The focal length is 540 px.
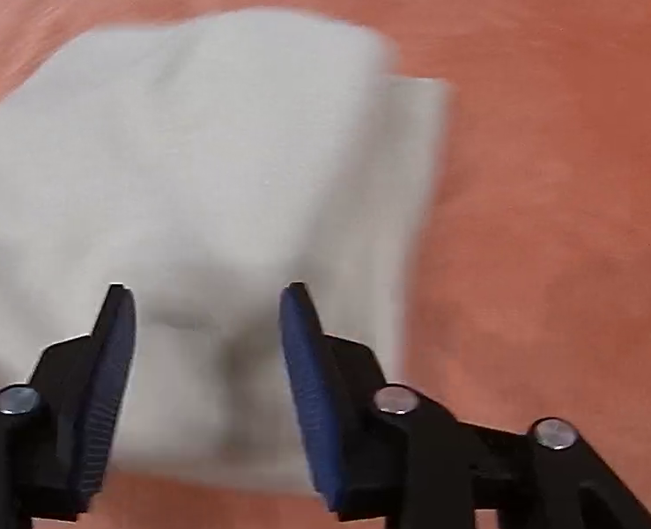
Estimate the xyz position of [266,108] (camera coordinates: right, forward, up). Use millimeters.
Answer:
(-25, 226, 67)

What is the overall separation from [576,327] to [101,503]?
21.9 centimetres

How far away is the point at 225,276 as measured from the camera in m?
0.191

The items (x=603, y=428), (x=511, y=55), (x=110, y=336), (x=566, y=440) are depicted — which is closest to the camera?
(x=566, y=440)

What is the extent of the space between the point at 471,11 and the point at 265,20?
147 millimetres

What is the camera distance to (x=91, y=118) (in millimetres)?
243

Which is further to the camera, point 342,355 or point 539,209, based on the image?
point 539,209

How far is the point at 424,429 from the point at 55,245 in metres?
0.185

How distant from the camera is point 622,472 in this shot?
0.183 metres

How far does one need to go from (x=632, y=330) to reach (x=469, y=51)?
18.6 cm

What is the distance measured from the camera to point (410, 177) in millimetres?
239

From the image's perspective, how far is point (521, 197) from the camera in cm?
25.0

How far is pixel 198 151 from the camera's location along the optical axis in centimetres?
22.1

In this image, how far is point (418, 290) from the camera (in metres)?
0.240

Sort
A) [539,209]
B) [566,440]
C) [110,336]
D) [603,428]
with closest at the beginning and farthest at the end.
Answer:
[566,440] < [110,336] < [603,428] < [539,209]

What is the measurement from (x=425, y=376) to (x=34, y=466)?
17.7 cm

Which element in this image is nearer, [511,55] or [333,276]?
[333,276]

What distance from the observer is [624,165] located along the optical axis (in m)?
0.243

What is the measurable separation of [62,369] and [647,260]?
0.235 metres

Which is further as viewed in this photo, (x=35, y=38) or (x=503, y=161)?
(x=35, y=38)

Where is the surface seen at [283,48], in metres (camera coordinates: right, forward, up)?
(-0.018, 0.242, 0.101)

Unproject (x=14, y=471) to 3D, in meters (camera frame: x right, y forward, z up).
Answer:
(-0.040, 0.062, -0.031)

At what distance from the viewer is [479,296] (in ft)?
0.764
